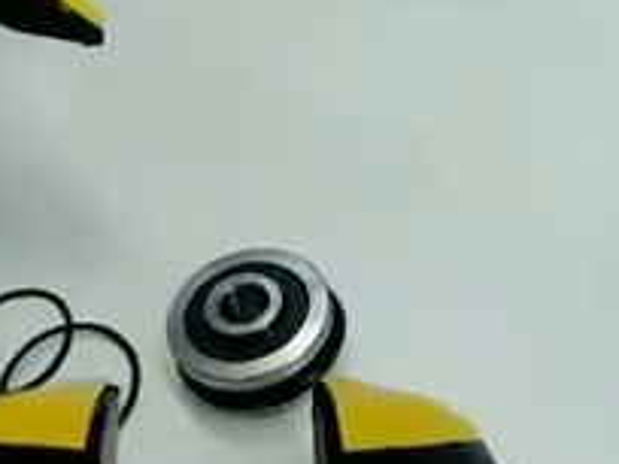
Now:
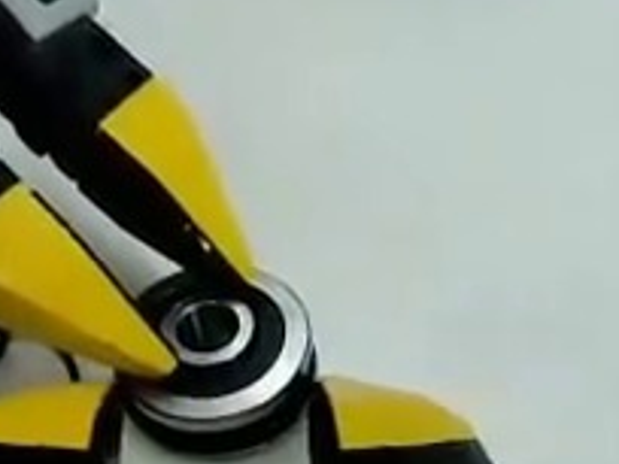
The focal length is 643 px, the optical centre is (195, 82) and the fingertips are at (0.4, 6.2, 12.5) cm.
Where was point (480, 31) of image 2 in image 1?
[475, 14]
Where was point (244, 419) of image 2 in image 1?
[279, 376]
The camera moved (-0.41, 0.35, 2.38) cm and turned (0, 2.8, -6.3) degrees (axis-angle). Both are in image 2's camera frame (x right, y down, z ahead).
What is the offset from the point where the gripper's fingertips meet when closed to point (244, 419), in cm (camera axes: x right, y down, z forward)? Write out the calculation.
In image 1: (279, 376)
Lens distortion: too large to triangulate
Depth by eye ≈ 10.9 cm
Right of the camera ≈ 0.9 cm
Down from the camera ≈ 6.3 cm
Offset = (right, down, depth) - fingertips = (0.9, 6.3, 10.9) - (0.4, 6.2, 12.5) = (0.5, 0.1, -1.6) cm
Between the fingers? yes
